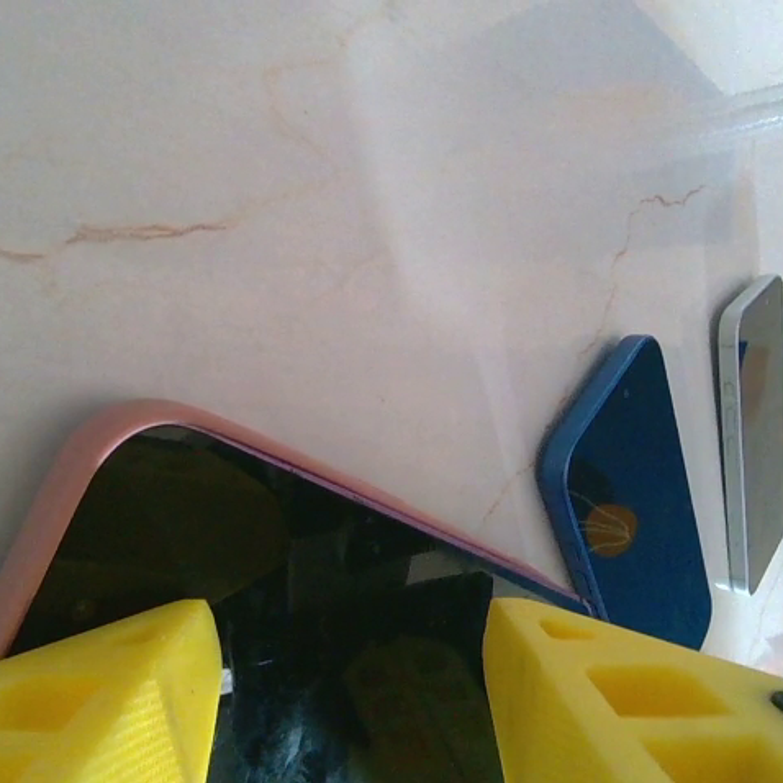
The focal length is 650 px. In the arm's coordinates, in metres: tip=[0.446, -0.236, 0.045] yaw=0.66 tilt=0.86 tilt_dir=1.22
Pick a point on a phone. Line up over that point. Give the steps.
Phone: at (302, 559)
Spot straight below the gripper: (269, 602)
Gap right in the picture ≈ 0.006 m
Gap up in the picture ≈ 0.006 m
Picture right, in the arm's axes = (cos(yaw), sin(yaw)) = (cos(0.66), sin(0.66)) = (0.790, 0.613)
Picture up, in the arm's axes = (-sin(yaw), cos(yaw)) = (-0.613, 0.790)
Move = gap right × picture right + gap up × picture up = 0.006 × (0.790, 0.613) + 0.006 × (-0.613, 0.790) = (0.001, 0.008) m
Target = tip + move = (0.446, -0.236) + (0.001, 0.008) = (0.447, -0.228) m
Distance to move = √(0.001² + 0.008²) = 0.008 m
Already lined up (within 0.02 m)? 0.008 < 0.02, so yes
